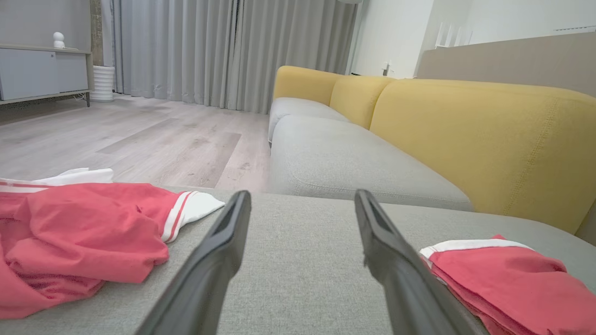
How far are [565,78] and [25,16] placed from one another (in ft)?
11.490

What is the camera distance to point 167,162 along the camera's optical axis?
5.062ft

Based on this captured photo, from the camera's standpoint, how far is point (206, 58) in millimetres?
3514

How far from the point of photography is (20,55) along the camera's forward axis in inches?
67.57

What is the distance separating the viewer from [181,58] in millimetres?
3492

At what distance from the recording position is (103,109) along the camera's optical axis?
2.518 meters

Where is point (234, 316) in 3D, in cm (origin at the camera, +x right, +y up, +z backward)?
(-5.4, -12.8, -22.2)

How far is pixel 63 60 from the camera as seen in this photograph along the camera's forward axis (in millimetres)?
2117

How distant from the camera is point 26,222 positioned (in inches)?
10.47

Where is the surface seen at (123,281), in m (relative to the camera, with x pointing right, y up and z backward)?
(-0.151, -0.099, -0.224)

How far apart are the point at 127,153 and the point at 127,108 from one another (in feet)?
4.880

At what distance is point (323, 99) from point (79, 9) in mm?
2707

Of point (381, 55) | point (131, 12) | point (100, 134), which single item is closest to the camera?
point (100, 134)

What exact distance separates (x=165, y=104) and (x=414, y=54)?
2809mm

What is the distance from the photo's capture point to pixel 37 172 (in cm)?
118.0

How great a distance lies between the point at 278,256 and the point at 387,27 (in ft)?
8.922

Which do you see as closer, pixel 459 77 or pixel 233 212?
pixel 233 212

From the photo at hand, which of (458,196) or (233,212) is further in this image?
(458,196)

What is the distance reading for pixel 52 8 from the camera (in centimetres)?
236.3

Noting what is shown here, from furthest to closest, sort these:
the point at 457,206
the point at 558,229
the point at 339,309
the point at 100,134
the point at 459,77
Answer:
1. the point at 100,134
2. the point at 459,77
3. the point at 457,206
4. the point at 558,229
5. the point at 339,309

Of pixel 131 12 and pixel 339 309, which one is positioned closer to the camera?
pixel 339 309

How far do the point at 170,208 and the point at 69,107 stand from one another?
2896 millimetres

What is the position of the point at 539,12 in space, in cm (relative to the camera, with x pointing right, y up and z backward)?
(121.7, 78.6, -127.9)
